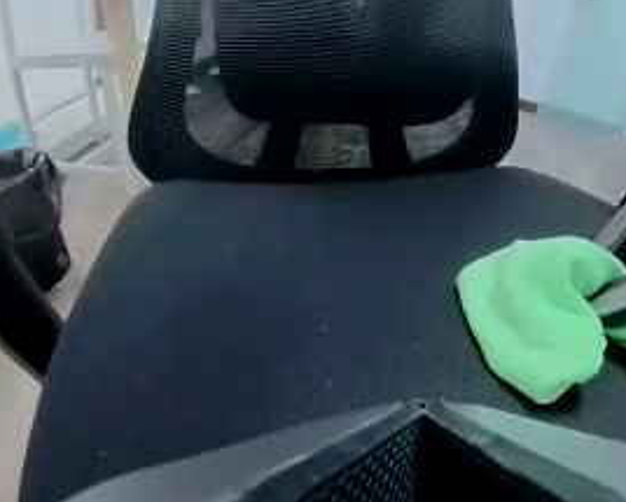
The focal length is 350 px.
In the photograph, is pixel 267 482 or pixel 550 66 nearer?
pixel 267 482

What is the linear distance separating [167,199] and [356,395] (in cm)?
25.3

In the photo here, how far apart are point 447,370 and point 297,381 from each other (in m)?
0.086

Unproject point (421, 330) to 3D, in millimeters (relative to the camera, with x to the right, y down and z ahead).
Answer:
(67, 51, 214)

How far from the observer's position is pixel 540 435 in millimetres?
71

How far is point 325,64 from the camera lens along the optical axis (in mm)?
375

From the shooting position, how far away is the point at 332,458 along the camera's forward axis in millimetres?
78

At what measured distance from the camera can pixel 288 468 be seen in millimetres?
77

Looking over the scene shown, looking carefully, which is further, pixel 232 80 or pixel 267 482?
pixel 232 80

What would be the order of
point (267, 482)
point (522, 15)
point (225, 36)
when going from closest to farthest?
point (267, 482)
point (225, 36)
point (522, 15)

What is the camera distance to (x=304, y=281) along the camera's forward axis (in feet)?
0.829

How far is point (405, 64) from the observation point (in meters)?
0.391

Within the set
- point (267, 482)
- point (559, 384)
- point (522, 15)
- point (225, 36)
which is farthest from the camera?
point (522, 15)

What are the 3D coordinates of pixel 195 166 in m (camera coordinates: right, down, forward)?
(-0.129, -0.089, 0.387)

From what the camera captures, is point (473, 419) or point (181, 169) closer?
point (473, 419)

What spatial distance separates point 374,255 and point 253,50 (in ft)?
0.824

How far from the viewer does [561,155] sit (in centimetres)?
151.7

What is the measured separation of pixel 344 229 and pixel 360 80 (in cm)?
20.7

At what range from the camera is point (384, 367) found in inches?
7.74

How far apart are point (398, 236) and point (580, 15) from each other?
237.9 cm

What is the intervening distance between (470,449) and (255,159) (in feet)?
1.237

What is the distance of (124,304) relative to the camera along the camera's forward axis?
0.242 m

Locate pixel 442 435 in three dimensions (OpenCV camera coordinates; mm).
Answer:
(33, 51, 85)
